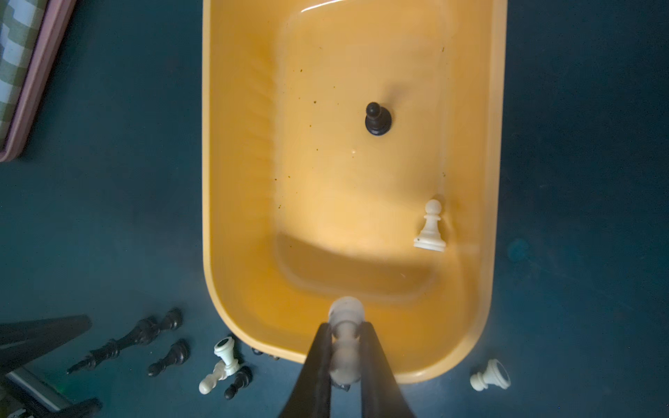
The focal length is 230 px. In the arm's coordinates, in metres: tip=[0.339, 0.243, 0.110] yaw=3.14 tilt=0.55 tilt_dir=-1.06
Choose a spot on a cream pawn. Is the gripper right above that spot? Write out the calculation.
Cream pawn: at (346, 312)
Spot straight below the gripper: (373, 276)
Offset right in the image ~ 0.004 m
Offset up in the image ~ 0.012 m, after correcting for the viewing angle (in raw pixels, the point is below the landing spot)
Image right, in the arm's axes = (cos(yaw), sin(yaw)) = (cos(3.14), sin(3.14)) = (-1.000, 0.002)
Image up, in the arm's axes = (-sin(yaw), cos(yaw)) = (-0.002, -1.000)
Move = offset right * image right + offset up * image up = 0.004 * (-1.000, 0.002) + 0.012 * (-0.002, -1.000) = (-0.004, -0.012) m
Target = tip + move = (0.339, 0.243) + (-0.004, -0.012) = (0.335, 0.231) m
Distance to move = sqrt((-0.004)**2 + (-0.012)**2) = 0.013 m
Lined up (within 0.02 m)? 0.013 < 0.02, so yes
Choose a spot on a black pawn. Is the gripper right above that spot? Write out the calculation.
Black pawn: at (377, 119)
Spot straight below the gripper: (373, 276)
Offset right in the image ~ 0.006 m
Offset up in the image ~ 0.108 m
Image right, in the arm's axes = (cos(yaw), sin(yaw)) = (cos(3.14), sin(3.14)) = (-1.000, 0.002)
Image up, in the arm's axes = (-sin(yaw), cos(yaw)) = (-0.002, -1.000)
Move = offset right * image right + offset up * image up = 0.006 * (-1.000, 0.002) + 0.108 * (-0.002, -1.000) = (-0.006, -0.108) m
Target = tip + move = (0.339, 0.243) + (-0.006, -0.108) = (0.333, 0.135) m
Distance to move = sqrt((-0.006)**2 + (-0.108)**2) = 0.108 m
Lined up (within 0.02 m)? 0.108 >= 0.02, so no
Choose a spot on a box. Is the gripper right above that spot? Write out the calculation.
Box: at (206, 180)
Spot straight below the gripper: (373, 276)
Offset right in the image ~ -0.094 m
Offset up in the image ~ 0.065 m
Image right, in the arm's axes = (cos(yaw), sin(yaw)) = (cos(3.14), sin(3.14)) = (-1.000, 0.002)
Image up, in the arm's axes = (-sin(yaw), cos(yaw)) = (-0.002, -1.000)
Move = offset right * image right + offset up * image up = -0.094 * (-1.000, 0.002) + 0.065 * (-0.002, -1.000) = (0.094, -0.065) m
Target = tip + move = (0.339, 0.243) + (0.094, -0.065) = (0.433, 0.178) m
Distance to move = sqrt(0.094**2 + (-0.065)**2) = 0.114 m
Lined up (within 0.02 m)? 0.114 >= 0.02, so no
